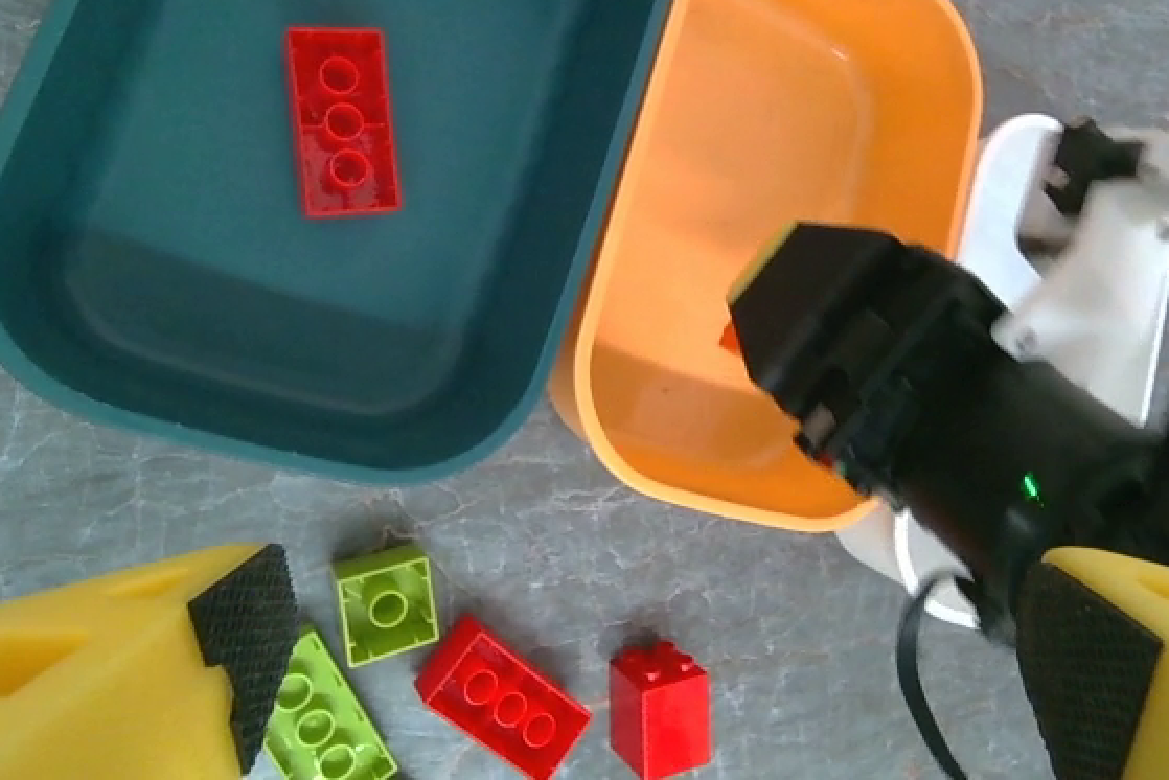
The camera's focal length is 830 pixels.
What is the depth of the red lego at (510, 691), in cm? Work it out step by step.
Real size ≈ 3.4 cm
Edge pixels: (474, 737), (531, 665)
Apparent size = √((531 - 474)² + (737 - 665)²) = 92 px
Distance = focal length × real size / apparent size = 830 × 3.4 / 92 = 30.7 cm
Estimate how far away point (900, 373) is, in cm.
21.9
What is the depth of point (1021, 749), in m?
0.482
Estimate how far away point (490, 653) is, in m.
0.310
